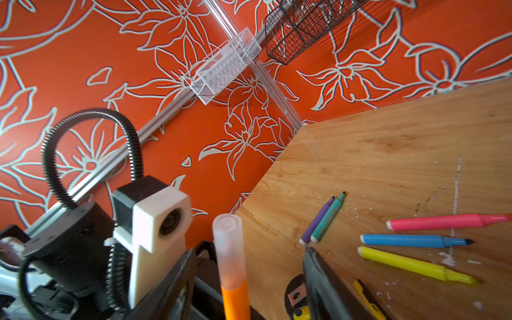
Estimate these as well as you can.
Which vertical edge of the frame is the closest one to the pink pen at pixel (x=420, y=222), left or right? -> right
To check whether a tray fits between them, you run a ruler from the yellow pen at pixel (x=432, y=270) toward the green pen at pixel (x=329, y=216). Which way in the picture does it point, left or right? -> left
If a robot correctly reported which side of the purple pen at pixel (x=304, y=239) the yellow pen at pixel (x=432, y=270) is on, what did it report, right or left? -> right
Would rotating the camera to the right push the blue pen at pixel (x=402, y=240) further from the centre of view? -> no
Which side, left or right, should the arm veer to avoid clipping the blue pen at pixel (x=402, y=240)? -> left
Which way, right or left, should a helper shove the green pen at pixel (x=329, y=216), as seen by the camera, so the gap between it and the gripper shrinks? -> left
